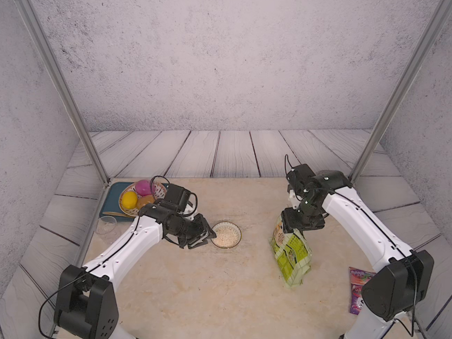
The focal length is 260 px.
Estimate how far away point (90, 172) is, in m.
1.149
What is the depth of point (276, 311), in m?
0.854
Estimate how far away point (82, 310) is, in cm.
46.0
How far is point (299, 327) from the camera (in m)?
0.816
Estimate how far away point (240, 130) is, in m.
1.081
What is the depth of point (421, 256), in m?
0.463
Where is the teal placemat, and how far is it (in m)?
(110, 203), 1.137 m
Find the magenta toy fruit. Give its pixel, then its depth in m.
(143, 187), 1.117 m
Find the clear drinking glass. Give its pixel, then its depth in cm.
(104, 224), 103.0 cm
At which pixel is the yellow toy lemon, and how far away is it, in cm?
(129, 198), 109.4 cm
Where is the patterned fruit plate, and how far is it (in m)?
(160, 187), 1.162 m
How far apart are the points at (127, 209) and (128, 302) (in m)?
0.369
